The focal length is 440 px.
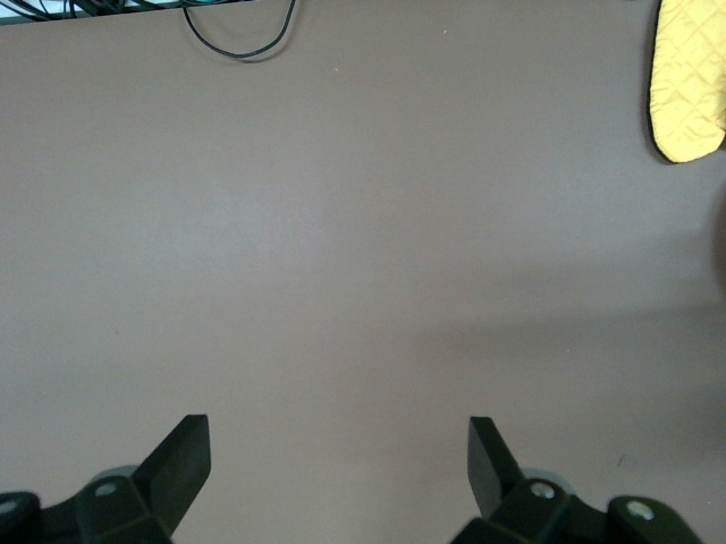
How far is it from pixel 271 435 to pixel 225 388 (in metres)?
0.097

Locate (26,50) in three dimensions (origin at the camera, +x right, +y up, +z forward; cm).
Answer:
(-47.8, 31.9, 61.6)

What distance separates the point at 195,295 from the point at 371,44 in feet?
1.407

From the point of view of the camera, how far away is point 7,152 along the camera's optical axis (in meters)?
0.626

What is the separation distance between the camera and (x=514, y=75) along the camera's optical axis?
1.954ft

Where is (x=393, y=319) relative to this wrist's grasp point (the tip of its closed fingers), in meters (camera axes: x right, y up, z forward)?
(0.048, 0.003, 0.458)

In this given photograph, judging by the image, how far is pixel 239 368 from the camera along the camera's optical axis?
0.636m

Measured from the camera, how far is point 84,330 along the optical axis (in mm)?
641

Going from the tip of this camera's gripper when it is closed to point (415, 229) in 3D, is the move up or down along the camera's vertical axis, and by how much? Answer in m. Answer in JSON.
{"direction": "up", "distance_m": 0.128}

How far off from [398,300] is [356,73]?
320mm

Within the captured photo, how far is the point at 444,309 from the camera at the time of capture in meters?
0.619

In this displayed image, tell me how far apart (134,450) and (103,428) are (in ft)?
0.183

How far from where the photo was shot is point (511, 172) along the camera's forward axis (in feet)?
1.983

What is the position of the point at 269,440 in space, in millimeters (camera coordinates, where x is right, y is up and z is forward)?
(-143, -240, 643)

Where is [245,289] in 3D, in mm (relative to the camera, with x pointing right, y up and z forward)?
(-173, -18, 628)

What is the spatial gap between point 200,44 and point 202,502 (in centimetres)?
66.4

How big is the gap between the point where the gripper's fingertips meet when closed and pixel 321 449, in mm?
516

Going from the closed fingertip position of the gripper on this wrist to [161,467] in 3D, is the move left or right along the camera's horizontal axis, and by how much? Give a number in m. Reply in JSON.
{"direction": "left", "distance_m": 0.045}

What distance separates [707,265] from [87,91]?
90.2 cm

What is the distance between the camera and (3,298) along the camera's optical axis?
25.22 inches

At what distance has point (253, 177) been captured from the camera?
2.024 ft

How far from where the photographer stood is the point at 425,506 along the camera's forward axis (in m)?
0.642
